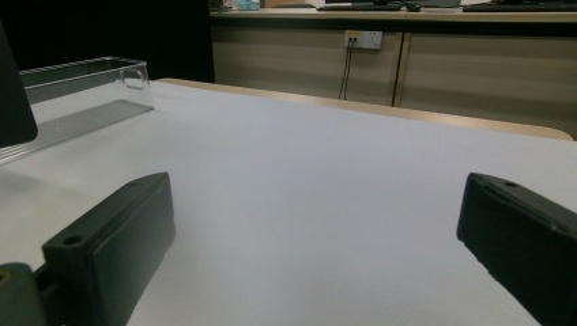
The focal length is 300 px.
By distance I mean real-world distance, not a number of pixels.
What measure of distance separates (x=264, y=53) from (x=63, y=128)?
1.421 meters

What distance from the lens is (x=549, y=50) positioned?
118.0 cm

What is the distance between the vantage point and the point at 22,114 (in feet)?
0.836

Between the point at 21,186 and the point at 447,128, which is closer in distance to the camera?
the point at 21,186

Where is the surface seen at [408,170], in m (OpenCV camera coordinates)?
(0.121, 0.008, 0.295)

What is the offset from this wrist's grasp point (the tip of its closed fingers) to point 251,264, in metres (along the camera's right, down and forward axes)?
(-0.034, 0.062, 0.088)

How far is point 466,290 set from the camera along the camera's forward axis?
0.177 m

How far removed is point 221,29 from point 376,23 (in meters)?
0.986

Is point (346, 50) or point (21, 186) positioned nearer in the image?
point (21, 186)

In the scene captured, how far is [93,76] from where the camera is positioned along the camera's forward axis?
1.240 feet

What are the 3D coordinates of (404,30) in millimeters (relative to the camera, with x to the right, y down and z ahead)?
(408, -463, 1028)

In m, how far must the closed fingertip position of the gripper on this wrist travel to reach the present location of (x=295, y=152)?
0.223

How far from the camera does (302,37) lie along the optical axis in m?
1.531

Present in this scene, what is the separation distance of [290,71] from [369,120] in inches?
51.86

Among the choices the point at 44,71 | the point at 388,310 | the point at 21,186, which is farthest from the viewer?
the point at 44,71

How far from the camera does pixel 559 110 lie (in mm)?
1252

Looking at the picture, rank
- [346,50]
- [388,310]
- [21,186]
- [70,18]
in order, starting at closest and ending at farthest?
[388,310] → [21,186] → [70,18] → [346,50]

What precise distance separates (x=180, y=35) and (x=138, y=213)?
151.1 centimetres

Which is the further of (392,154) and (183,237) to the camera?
(392,154)

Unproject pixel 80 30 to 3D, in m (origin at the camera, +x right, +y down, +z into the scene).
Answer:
(-0.705, -0.451, 0.999)

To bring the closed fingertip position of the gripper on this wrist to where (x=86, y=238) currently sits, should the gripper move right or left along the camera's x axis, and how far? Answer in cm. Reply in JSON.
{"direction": "left", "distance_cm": 4.8}

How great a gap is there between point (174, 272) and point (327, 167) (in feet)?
0.569

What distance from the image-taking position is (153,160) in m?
0.328

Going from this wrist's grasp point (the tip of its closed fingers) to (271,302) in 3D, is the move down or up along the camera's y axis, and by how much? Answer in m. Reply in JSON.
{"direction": "down", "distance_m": 0.077}

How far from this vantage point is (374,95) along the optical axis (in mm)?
1527

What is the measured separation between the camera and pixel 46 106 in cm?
34.4

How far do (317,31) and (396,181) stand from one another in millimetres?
1390
